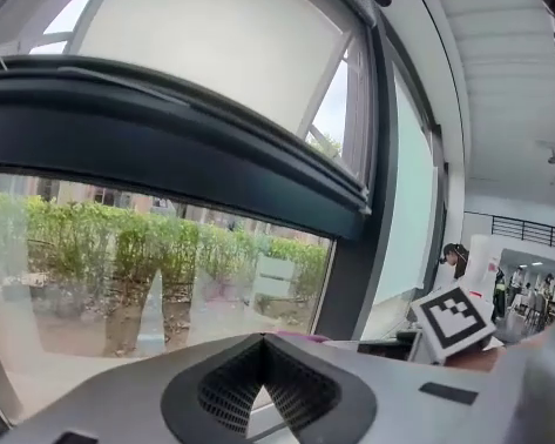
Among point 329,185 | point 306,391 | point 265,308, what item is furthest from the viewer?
point 265,308

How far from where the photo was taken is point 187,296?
0.286m

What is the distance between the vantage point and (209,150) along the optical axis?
0.653 ft

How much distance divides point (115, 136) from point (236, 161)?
14.1 cm

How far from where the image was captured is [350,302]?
0.426 meters

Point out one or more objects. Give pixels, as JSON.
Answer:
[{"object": "paved yard", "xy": [62, 344]}]

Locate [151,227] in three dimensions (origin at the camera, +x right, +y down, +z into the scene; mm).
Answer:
(-200, 3, 245)

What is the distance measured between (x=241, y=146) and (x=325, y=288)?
43.2 cm

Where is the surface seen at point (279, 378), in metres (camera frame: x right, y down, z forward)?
(0.003, 0.085, 0.075)

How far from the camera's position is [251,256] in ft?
1.166

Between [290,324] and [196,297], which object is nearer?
[196,297]

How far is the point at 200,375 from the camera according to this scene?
50mm

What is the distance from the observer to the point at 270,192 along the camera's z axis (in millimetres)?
258

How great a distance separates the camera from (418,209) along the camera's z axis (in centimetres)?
109.8

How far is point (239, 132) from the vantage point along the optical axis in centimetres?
20.2

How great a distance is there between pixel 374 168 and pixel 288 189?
285 millimetres

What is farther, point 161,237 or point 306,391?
point 161,237

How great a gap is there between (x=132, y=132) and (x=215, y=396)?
9.14 inches
